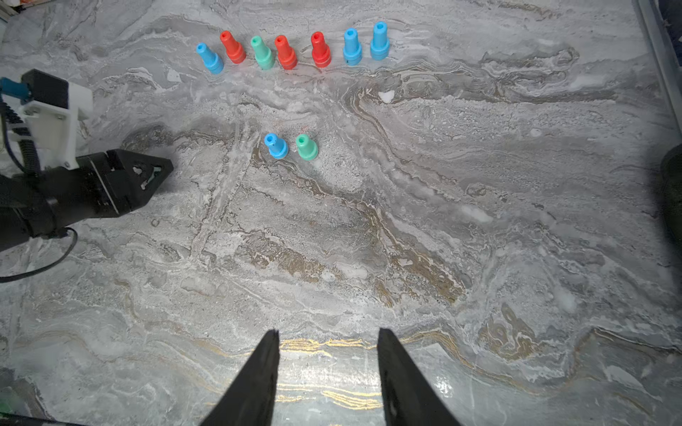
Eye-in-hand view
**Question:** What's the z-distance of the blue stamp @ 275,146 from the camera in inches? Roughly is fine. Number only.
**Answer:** 12

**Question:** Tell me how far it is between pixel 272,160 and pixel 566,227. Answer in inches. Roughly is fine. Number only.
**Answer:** 14

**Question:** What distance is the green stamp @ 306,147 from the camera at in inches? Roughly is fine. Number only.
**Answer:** 12

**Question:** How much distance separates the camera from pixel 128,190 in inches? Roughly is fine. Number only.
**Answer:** 11

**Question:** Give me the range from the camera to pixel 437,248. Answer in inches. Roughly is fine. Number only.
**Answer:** 11

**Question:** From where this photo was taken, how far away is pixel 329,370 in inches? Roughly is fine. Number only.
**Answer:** 11

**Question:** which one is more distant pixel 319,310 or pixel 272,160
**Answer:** pixel 272,160

